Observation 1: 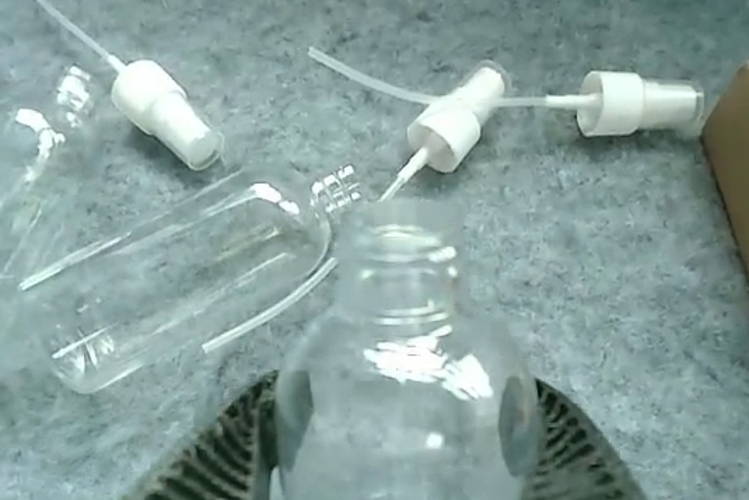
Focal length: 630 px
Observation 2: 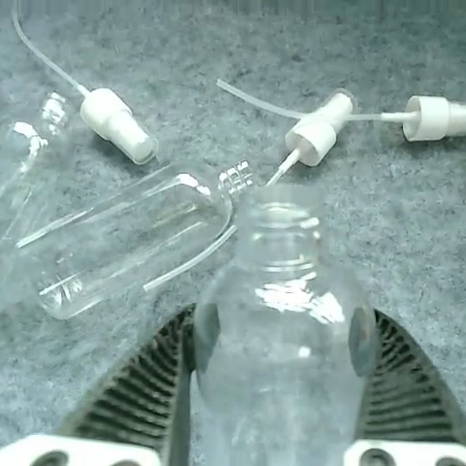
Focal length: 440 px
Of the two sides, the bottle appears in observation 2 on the left.
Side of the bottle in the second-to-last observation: left.
